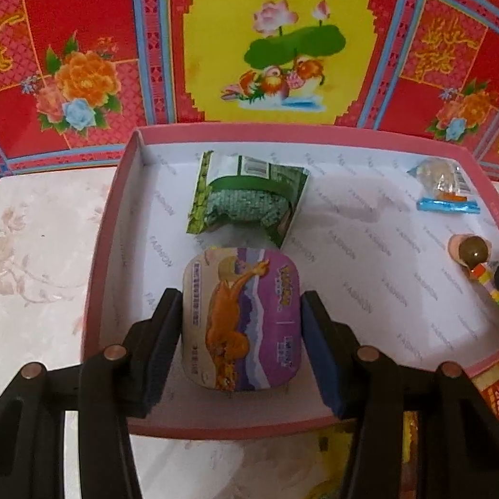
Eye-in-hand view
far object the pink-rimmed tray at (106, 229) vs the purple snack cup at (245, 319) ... pink-rimmed tray
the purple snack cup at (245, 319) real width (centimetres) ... 5
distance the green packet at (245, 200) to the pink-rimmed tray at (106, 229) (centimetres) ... 7
